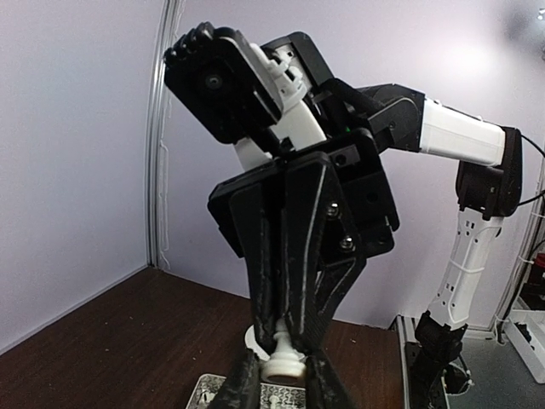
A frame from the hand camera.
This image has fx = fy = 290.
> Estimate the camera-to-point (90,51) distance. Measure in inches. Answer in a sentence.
Its depth is about 18.5 inches.
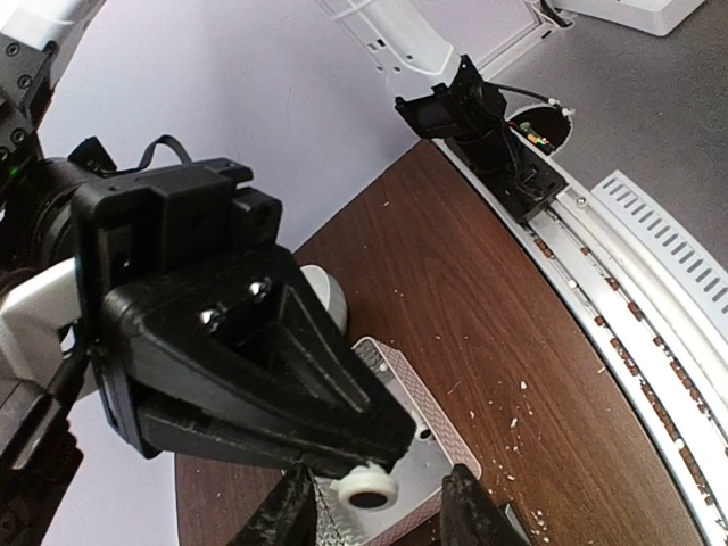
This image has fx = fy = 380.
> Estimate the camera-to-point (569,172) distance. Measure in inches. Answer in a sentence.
Its depth is about 14.0 inches.
